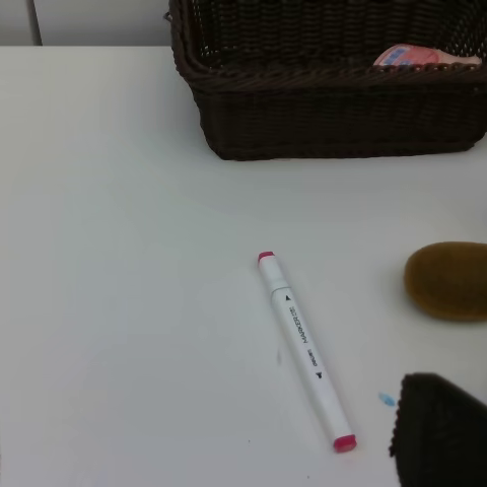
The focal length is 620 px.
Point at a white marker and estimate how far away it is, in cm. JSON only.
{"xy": [304, 350], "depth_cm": 40.4}
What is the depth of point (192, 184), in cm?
53.4
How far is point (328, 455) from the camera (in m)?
0.371
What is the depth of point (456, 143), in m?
0.547
